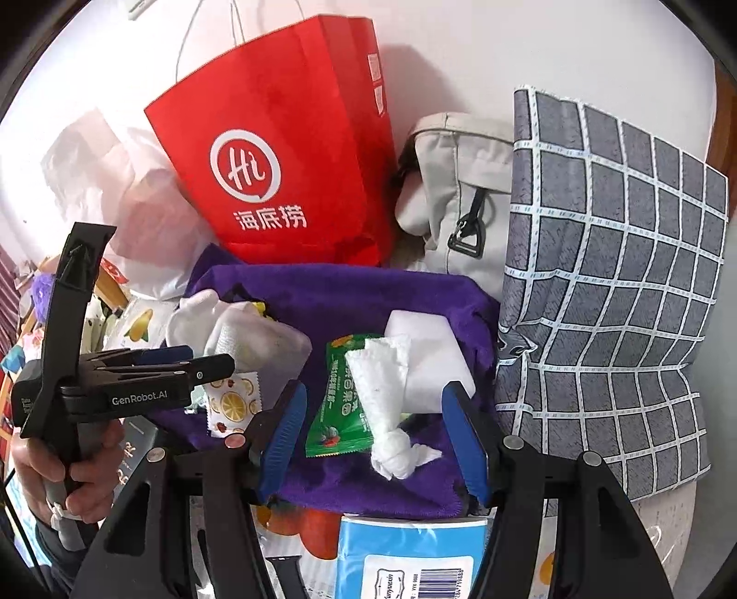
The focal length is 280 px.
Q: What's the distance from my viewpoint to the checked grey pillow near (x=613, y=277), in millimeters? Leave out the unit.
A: 153
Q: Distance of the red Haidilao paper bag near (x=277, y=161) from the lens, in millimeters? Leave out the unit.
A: 216
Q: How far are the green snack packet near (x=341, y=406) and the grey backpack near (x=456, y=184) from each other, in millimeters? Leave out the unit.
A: 206
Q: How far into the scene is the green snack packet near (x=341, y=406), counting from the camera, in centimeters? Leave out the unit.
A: 20.6
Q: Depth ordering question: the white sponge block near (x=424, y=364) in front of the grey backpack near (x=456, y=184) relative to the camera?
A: yep
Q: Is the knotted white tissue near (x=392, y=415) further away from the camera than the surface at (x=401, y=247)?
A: nope
